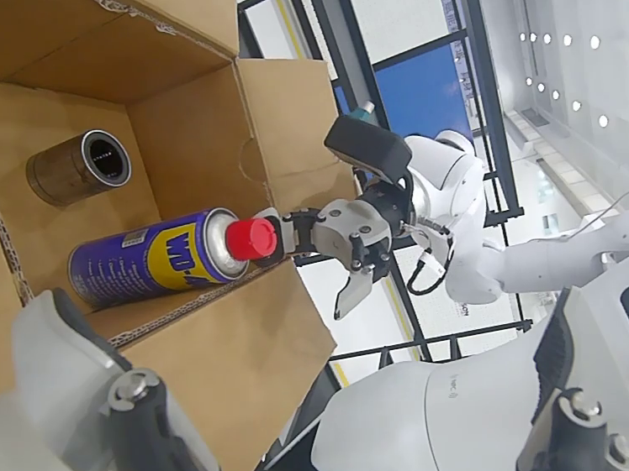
**Question:** How wide is the metal cylinder at pixel (x=90, y=164) where the fingers would close on it?
**Answer:** About 5.0 cm

**Question:** From where this photo was taken, how far away is the metal cylinder at pixel (x=90, y=164)?
**Answer:** About 32.7 cm

**Question:** How long is the metal cylinder at pixel (x=90, y=164) in reality?
**Answer:** About 8.5 cm

